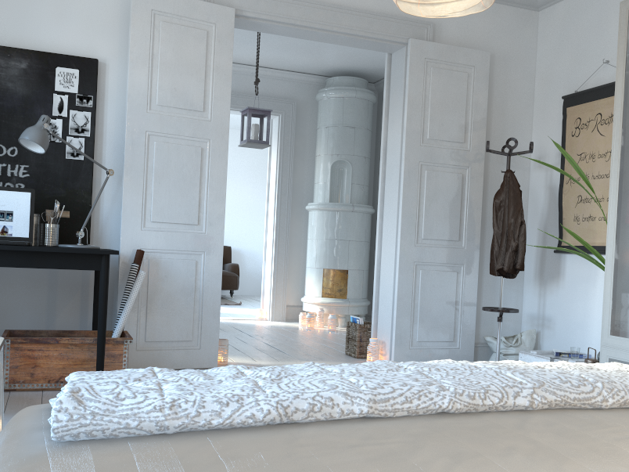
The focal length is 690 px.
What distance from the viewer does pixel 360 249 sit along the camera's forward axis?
24.8 ft

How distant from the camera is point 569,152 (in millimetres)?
4976

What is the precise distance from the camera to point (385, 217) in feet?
17.1

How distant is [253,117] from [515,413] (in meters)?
5.19

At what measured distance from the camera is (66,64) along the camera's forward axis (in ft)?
13.7

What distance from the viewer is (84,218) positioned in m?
4.21

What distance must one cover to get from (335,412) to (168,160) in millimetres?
3530

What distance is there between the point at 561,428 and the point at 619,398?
218 millimetres

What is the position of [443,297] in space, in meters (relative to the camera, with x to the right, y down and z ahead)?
(0.94, 0.45, 5.05)

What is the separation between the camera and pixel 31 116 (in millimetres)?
4109

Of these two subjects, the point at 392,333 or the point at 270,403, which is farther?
the point at 392,333

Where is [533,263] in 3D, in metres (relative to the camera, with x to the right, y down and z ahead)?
(1.67, 0.21, 5.32)

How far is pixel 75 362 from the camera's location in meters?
3.67

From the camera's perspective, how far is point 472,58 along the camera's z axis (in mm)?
5147

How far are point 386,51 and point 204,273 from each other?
2165 mm

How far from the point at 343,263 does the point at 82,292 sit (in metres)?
3.67

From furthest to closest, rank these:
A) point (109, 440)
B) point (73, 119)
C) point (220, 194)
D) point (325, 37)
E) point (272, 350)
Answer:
point (272, 350) > point (325, 37) > point (220, 194) > point (73, 119) > point (109, 440)

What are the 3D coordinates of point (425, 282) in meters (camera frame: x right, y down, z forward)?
(0.80, 0.33, 5.01)

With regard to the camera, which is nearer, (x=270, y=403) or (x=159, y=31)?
(x=270, y=403)

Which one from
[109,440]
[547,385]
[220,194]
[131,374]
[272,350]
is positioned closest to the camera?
[109,440]

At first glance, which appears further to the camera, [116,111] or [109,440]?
[116,111]

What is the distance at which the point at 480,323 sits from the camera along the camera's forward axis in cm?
527

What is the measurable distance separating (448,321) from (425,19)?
2.20 m
